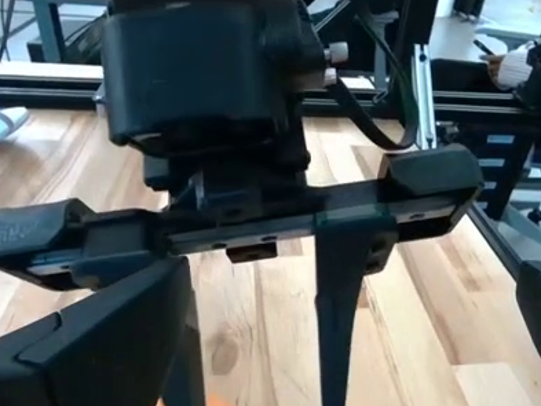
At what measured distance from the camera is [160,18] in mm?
121

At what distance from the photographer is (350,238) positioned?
162 mm

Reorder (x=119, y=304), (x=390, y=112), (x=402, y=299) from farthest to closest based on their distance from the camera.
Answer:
(x=390, y=112) → (x=402, y=299) → (x=119, y=304)

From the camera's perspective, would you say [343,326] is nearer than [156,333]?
No

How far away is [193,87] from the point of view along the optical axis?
0.12 meters

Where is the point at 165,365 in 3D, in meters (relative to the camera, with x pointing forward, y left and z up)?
(0.096, 0.022, -0.034)

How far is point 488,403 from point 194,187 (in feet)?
0.84

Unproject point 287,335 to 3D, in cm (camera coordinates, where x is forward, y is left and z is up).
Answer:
(33.6, -1.3, -10.0)

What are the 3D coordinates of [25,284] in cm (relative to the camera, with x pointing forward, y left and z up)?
(37.5, 19.5, -6.5)

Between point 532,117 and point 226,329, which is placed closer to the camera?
point 226,329

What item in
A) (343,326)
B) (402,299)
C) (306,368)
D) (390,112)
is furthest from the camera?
(390,112)

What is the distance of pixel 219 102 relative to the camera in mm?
121

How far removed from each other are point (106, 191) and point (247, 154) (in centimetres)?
37.9

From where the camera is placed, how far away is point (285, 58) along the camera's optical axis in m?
0.13

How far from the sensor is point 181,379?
16.9cm

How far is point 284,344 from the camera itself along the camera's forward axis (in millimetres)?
329

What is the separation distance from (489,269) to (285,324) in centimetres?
20.9

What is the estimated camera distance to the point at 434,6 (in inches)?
23.42

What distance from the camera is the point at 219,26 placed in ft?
0.40

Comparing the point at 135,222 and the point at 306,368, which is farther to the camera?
the point at 306,368

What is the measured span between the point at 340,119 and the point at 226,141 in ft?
1.92

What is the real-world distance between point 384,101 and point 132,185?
1.316ft

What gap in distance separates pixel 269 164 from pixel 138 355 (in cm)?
9.1
